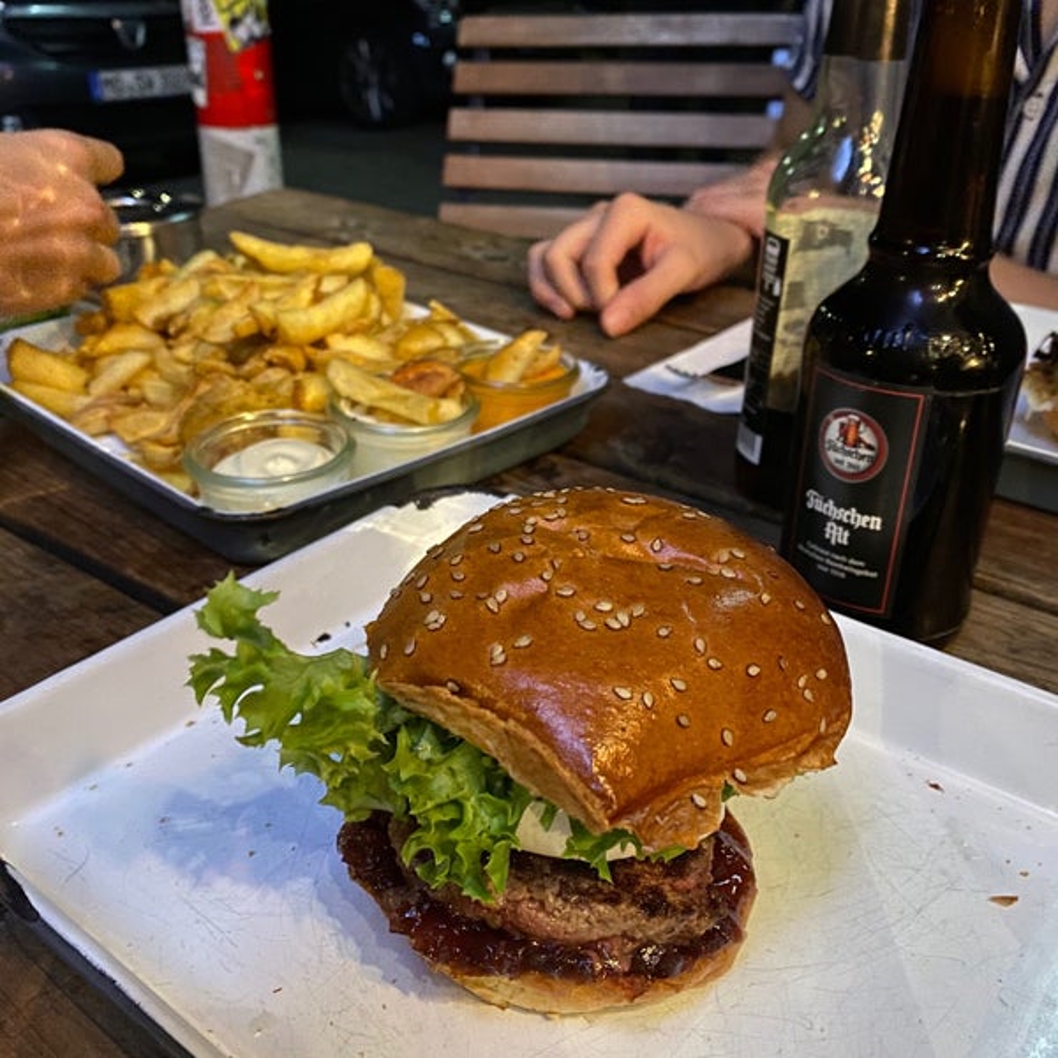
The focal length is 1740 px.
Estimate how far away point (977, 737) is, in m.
0.512
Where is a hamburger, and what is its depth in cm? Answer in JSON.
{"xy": [556, 737], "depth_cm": 42.0}
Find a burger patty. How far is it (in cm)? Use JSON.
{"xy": [565, 908], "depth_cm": 44.2}
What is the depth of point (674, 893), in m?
0.449
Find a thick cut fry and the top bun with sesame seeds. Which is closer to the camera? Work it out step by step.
Thick cut fry: pixel (304, 254), depth ≈ 75.9 cm
Top bun with sesame seeds: pixel (618, 658), depth ≈ 43.2 cm
Depths: 43.2 < 75.9
Closer to the camera: top bun with sesame seeds
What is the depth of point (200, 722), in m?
0.524
